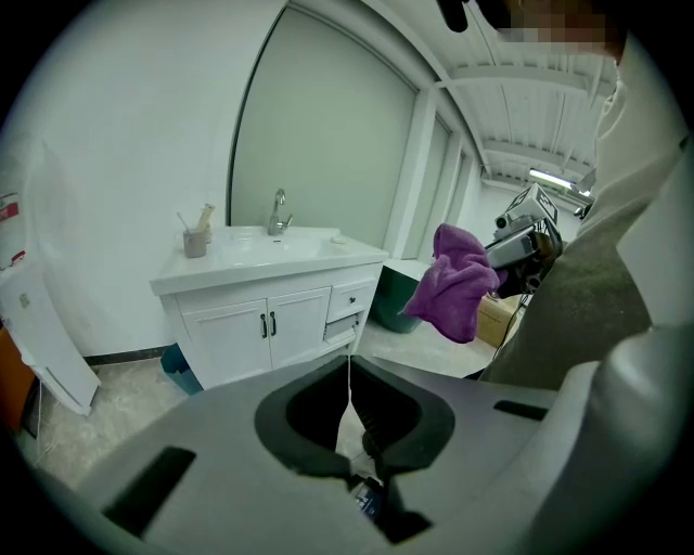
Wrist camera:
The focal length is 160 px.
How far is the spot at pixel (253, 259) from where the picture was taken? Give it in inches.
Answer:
Depth: 21.6 in.
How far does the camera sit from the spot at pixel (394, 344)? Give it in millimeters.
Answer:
Maybe 1345 mm.
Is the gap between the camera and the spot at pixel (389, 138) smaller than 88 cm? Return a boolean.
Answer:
False
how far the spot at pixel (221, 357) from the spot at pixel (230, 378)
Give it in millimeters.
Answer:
157 mm
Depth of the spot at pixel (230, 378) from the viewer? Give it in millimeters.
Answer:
About 569 mm from the camera.
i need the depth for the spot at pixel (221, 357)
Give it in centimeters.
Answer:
Roughly 51.0 cm.
